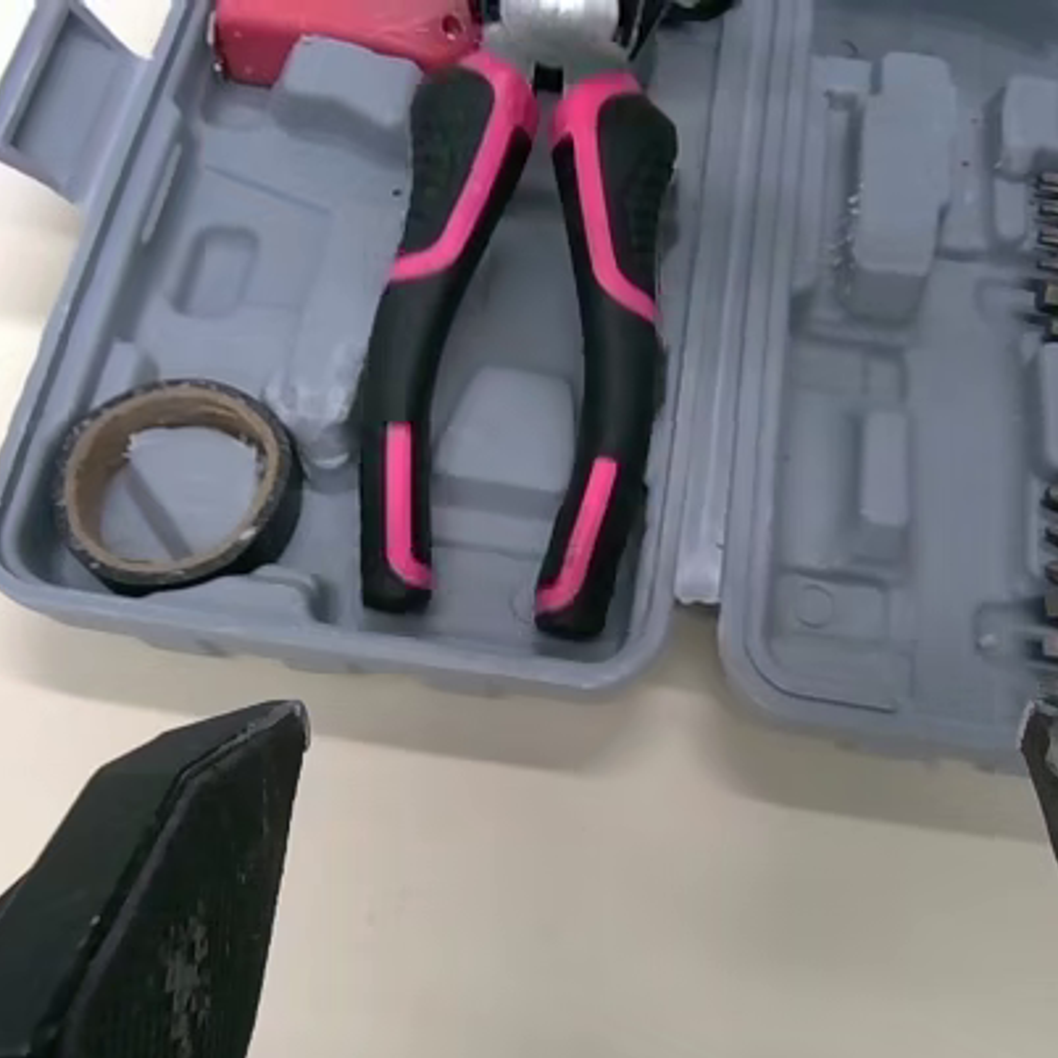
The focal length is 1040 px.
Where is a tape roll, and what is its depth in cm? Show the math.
Position in the image: (167, 564)
Edges: (55, 512), (296, 455)
Size in the image = sqrt((296 - 55)^2 + (512 - 455)^2) = 248 px
True size ≈ 4.2 cm
Distance = focal length * true size / size in the image = 1040 * 4.2 / 248 = 17.6 cm
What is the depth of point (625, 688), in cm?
17.1
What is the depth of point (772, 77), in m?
0.220
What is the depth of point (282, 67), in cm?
22.0
